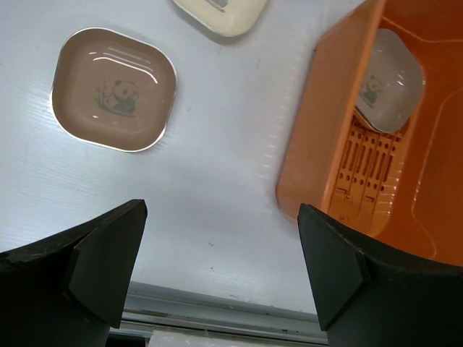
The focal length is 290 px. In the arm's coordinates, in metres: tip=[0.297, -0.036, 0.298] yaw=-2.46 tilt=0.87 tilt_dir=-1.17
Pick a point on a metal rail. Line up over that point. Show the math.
Metal rail: pixel (218, 310)
Spot straight below the gripper: (166, 175)
Gap right in the image ≈ 0.084 m
Gap up in the image ≈ -0.229 m
Image right, in the arm's axes = (cos(yaw), sin(yaw)) = (cos(-2.46), sin(-2.46)) = (-0.777, -0.630)
Image up, in the arm's axes = (-sin(yaw), cos(yaw)) = (0.630, -0.777)
Move = gap right * image right + gap up * image up = 0.084 * (-0.777, -0.630) + (-0.229) * (0.630, -0.777) = (-0.210, 0.125) m
Goal = tip + move = (0.297, -0.036) + (-0.210, 0.125) = (0.087, 0.089) m
Distance to move = sqrt((-0.210)^2 + 0.125^2) = 0.244 m
Already lined up (within 0.02 m)? 0.244 >= 0.02, so no
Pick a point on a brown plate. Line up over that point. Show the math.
Brown plate: pixel (113, 88)
Spot straight below the gripper: (166, 175)
Gap right in the image ≈ -0.071 m
Gap up in the image ≈ 0.120 m
Image right, in the arm's axes = (cos(yaw), sin(yaw)) = (cos(-2.46), sin(-2.46)) = (-0.777, -0.630)
Image up, in the arm's axes = (-sin(yaw), cos(yaw)) = (0.630, -0.777)
Move = gap right * image right + gap up * image up = -0.071 * (-0.777, -0.630) + 0.120 * (0.630, -0.777) = (0.131, -0.049) m
Goal = tip + move = (0.297, -0.036) + (0.131, -0.049) = (0.428, -0.085) m
Distance to move = sqrt(0.131^2 + (-0.049)^2) = 0.140 m
Already lined up (within 0.02 m)? 0.140 >= 0.02, so no
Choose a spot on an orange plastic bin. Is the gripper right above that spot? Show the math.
Orange plastic bin: pixel (319, 152)
Spot straight below the gripper: (166, 175)
Gap right in the image ≈ 0.173 m
Gap up in the image ≈ 0.035 m
Image right, in the arm's axes = (cos(yaw), sin(yaw)) = (cos(-2.46), sin(-2.46)) = (-0.777, -0.630)
Image up, in the arm's axes = (-sin(yaw), cos(yaw)) = (0.630, -0.777)
Move = gap right * image right + gap up * image up = 0.173 * (-0.777, -0.630) + 0.035 * (0.630, -0.777) = (-0.112, -0.136) m
Goal = tip + move = (0.297, -0.036) + (-0.112, -0.136) = (0.185, -0.172) m
Distance to move = sqrt((-0.112)^2 + (-0.136)^2) = 0.176 m
Lined up (within 0.02 m)? 0.176 >= 0.02, so no
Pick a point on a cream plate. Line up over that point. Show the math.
Cream plate: pixel (221, 11)
Spot straight below the gripper: (166, 175)
Gap right in the image ≈ 0.079 m
Gap up in the image ≈ 0.246 m
Image right, in the arm's axes = (cos(yaw), sin(yaw)) = (cos(-2.46), sin(-2.46)) = (-0.777, -0.630)
Image up, in the arm's axes = (-sin(yaw), cos(yaw)) = (0.630, -0.777)
Move = gap right * image right + gap up * image up = 0.079 * (-0.777, -0.630) + 0.246 * (0.630, -0.777) = (0.094, -0.241) m
Goal = tip + move = (0.297, -0.036) + (0.094, -0.241) = (0.391, -0.277) m
Distance to move = sqrt(0.094^2 + (-0.241)^2) = 0.259 m
Already lined up (within 0.02 m)? 0.259 >= 0.02, so no
